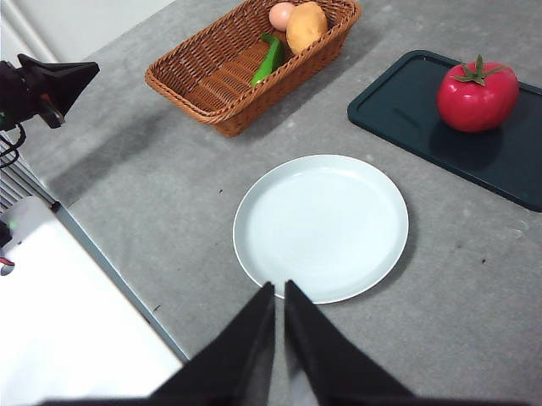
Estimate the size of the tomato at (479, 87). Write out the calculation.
True size ≈ 7.7 cm
Opposite edges: (463, 131), (489, 62)
Size in pixels = √((489 - 463)² + (131 - 62)²) = 74 px
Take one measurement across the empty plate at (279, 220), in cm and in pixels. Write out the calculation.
True size ≈ 18.4 cm
Opposite edges: (240, 201), (402, 251)
Size in pixels = √((402 - 240)² + (251 - 201)²) = 170 px
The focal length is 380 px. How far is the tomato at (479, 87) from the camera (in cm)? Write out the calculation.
Depth = focal length × true size / size in pixels = 380 × 7.7 / 74 = 39.5 cm
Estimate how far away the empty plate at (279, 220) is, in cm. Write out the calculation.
Depth = focal length × true size / size in pixels = 380 × 18.4 / 170 = 41.1 cm
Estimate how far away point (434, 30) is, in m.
0.573
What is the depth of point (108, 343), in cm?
39.0
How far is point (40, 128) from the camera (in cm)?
64.2
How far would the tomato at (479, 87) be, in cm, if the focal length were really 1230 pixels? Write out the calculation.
Depth = focal length × true size / size in pixels = 1230 × 7.7 / 74 = 128.0 cm
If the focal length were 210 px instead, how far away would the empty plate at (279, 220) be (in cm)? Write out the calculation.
Depth = focal length × true size / size in pixels = 210 × 18.4 / 170 = 22.7 cm
